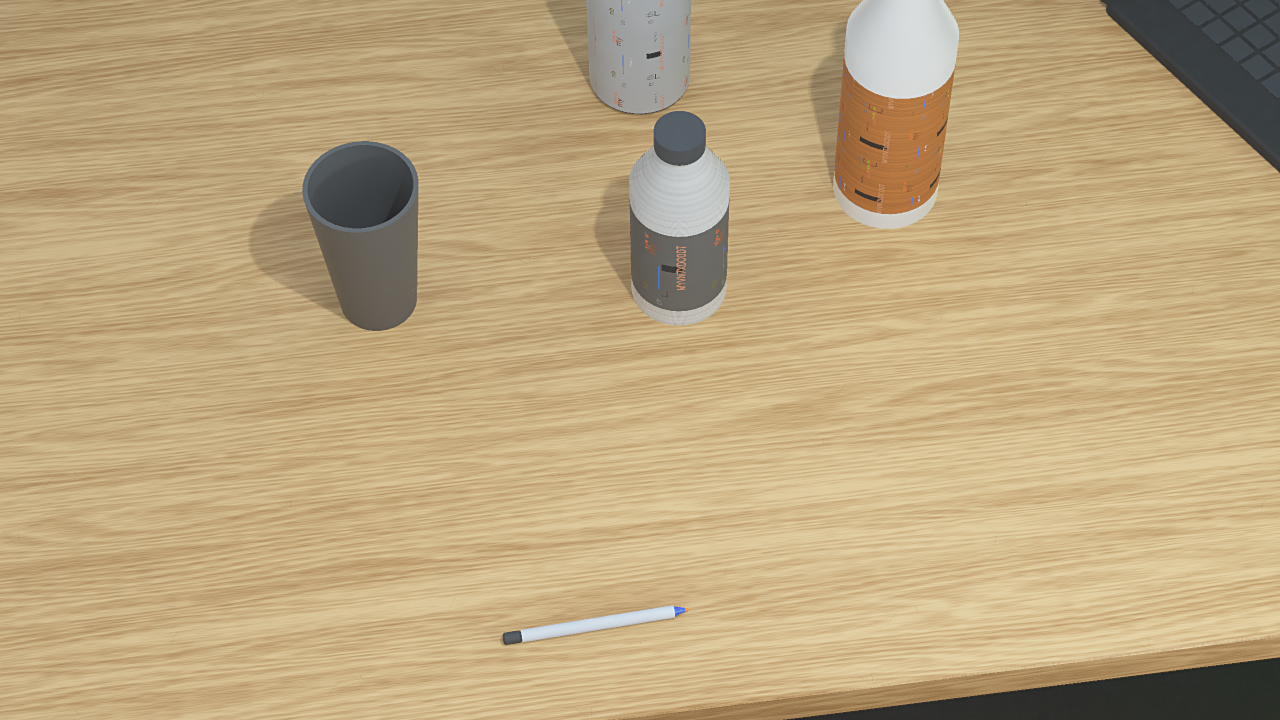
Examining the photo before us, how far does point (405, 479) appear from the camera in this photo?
1.50 meters

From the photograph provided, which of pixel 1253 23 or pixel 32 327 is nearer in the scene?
pixel 32 327

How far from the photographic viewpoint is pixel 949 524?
1478mm

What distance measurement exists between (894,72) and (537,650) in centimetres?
39.2

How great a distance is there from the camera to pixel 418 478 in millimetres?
1499

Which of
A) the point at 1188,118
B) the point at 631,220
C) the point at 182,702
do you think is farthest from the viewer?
the point at 1188,118

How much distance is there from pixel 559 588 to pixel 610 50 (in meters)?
0.36

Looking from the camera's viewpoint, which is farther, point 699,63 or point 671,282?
point 699,63

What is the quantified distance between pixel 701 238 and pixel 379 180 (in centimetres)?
19.7

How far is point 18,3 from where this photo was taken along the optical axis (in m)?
1.72

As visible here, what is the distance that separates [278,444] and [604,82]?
0.32m

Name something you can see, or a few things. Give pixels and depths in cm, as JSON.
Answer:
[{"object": "bottle", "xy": [679, 223], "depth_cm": 147.5}]

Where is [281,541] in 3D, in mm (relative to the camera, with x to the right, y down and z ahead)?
(-208, 105, 1475)

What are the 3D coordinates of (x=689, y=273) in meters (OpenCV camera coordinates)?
(0.030, -0.052, 1.516)

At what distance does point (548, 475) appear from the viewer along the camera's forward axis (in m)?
1.50

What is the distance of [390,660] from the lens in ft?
4.70

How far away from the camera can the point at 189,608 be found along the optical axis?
57.12 inches

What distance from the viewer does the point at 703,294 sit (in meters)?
1.54
